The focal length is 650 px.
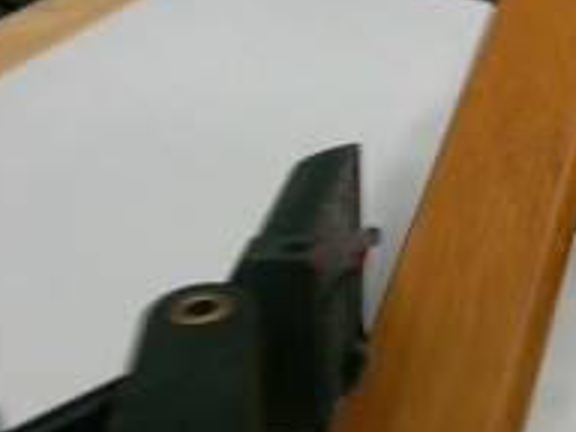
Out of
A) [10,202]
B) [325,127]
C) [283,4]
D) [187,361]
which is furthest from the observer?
[283,4]

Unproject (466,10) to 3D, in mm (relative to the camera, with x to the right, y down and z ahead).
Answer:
(147, -170, 515)

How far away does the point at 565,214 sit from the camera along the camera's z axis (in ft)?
0.338

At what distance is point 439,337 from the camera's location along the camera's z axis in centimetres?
11.3

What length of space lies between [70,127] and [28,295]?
0.125 meters

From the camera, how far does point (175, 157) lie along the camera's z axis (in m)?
0.383

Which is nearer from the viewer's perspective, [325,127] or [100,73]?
[325,127]

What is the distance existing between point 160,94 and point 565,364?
0.952ft

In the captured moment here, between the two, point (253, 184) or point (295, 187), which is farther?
point (253, 184)

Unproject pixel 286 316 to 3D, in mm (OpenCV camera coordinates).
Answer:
(0, 12, 79)

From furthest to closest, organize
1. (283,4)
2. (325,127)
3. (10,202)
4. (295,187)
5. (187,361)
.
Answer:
1. (283,4)
2. (325,127)
3. (10,202)
4. (295,187)
5. (187,361)

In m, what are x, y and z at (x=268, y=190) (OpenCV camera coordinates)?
(-0.009, -0.014, 0.359)

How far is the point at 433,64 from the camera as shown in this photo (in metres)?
0.452

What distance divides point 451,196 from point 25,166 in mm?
311

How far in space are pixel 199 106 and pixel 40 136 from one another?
8.8cm

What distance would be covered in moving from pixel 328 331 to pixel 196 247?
0.831ft

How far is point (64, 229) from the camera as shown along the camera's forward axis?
0.344 m

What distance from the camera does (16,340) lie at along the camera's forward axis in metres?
0.298

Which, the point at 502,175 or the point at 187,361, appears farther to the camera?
the point at 502,175

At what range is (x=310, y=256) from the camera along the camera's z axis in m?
0.077

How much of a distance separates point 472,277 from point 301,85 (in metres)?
0.334

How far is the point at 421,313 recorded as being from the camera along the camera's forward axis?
0.114 meters

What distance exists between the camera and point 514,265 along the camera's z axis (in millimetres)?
113
